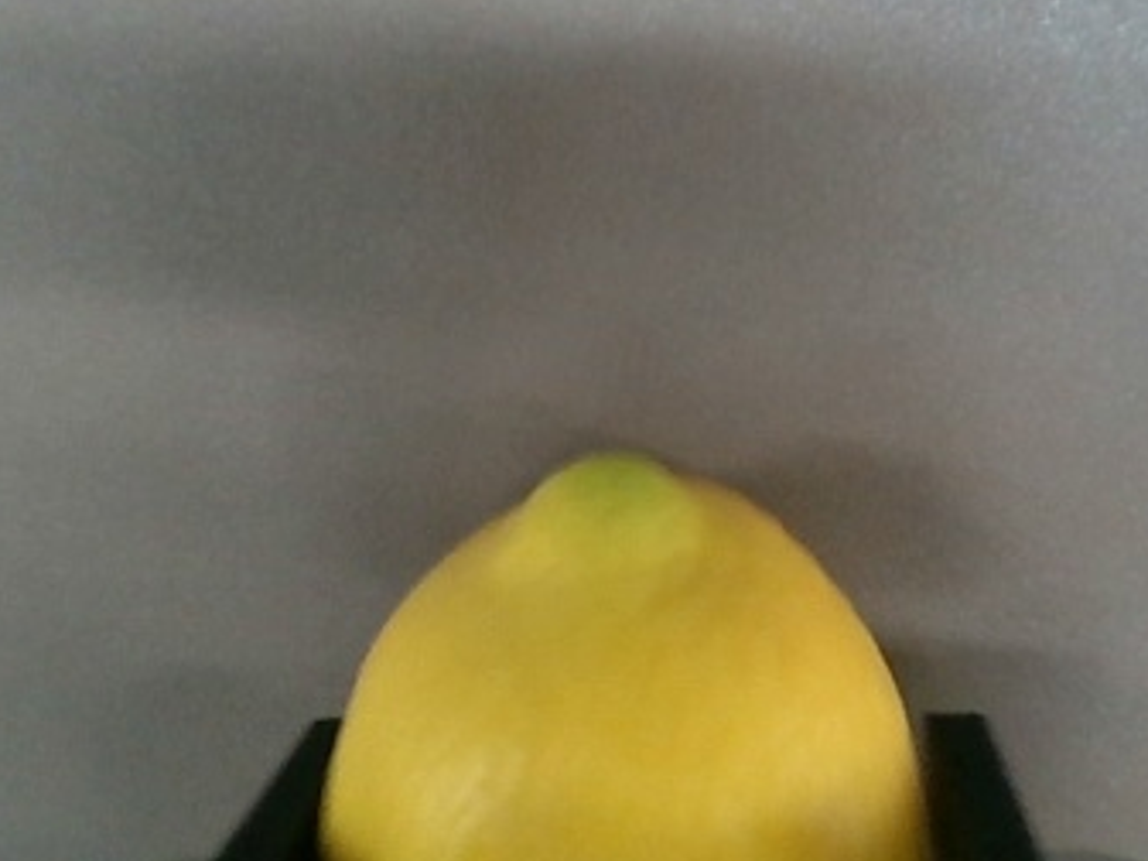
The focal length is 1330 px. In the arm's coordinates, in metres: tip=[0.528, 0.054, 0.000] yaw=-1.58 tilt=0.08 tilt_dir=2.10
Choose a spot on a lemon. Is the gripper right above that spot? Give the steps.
Lemon: at (626, 784)
Going straight down, the gripper lands at: (649, 770)
Error right in the picture ≈ 0.005 m
Error up in the picture ≈ 0.024 m
Picture right, in the arm's axes = (cos(yaw), sin(yaw)) = (cos(-1.58), sin(-1.58)) = (-0.009, -1.000)
Picture up, in the arm's axes = (-sin(yaw), cos(yaw)) = (1.000, -0.009)
Move = error right × picture right + error up × picture up = 0.005 × (-0.009, -1.000) + 0.024 × (1.000, -0.009) = (0.024, -0.005) m
Goal = tip + move = (0.528, 0.054) + (0.024, -0.005) = (0.552, 0.049) m
Length of the move = √(0.024² + (-0.005)²) = 0.025 m
Lined up (within 0.02 m)? 0.025 ≥ 0.02, so no
